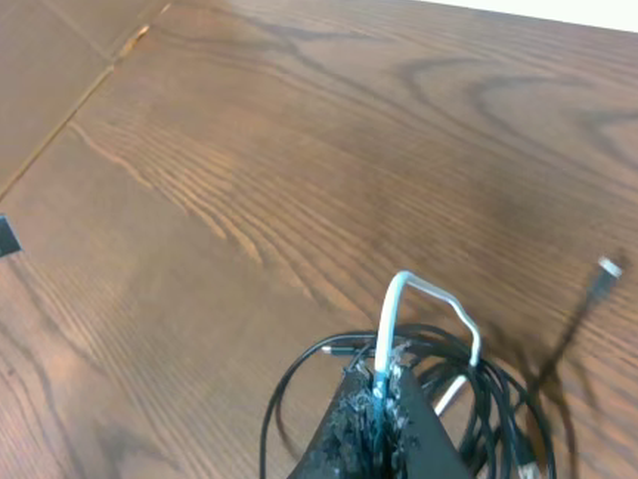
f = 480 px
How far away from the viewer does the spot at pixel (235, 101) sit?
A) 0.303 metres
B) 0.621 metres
B
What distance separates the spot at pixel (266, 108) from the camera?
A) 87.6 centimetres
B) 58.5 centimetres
B
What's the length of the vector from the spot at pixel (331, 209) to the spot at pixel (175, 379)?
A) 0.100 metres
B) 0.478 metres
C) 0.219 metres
C
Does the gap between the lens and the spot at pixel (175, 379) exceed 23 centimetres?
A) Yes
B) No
A
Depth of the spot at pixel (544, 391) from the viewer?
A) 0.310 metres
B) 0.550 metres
A
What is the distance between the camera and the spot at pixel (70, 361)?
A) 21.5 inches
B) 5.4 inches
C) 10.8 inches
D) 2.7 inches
A
